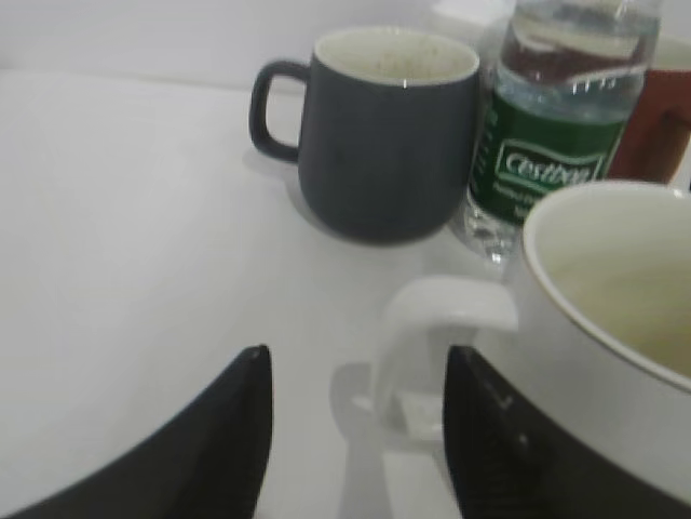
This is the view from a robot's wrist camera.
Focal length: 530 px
When painting this scene from back to front, would the cup be painted before the black mug? Format: JSON
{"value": "no"}
If a torch held at the camera lights two identical objects, which ends up lit more strongly, the black mug or the cup? Format: JSON
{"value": "the cup"}
Moving a pointer rightward across the image, is the cup reached after the black mug? Format: JSON
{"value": "yes"}
If someone meant to list the bottle at (577,56) and the black mug from left to right but mistakenly went right to left, which would they name first, the black mug or the bottle at (577,56)? Format: JSON
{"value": "the bottle"}
Suppose two copies of the cup slid sideways at the same speed in opposite directions. Which way, right or left, is the one that exits the photo last going? Format: JSON
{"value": "left"}
With image rows numbered from the top starting at zero, is the row number of the bottle at (577,56) larger than that of the black mug? Format: JSON
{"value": "no"}
